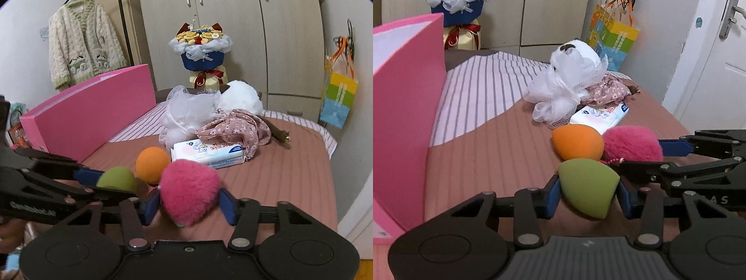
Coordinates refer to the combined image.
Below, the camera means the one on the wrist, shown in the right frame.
The Euclidean distance from the orange sponge egg at (x=576, y=141) to the pink heart at (x=631, y=145) measures 49 mm.
The green sponge egg at (x=587, y=186) measures 41 mm across.
The green sponge egg at (x=587, y=186) lies at roughly 130 mm from the camera.
Seen from the camera, of the pink heart at (x=631, y=145) and the door at (x=735, y=44) the further one is the door.
Along the camera's viewing axis, the orange sponge egg at (x=576, y=141) is 179 mm out.
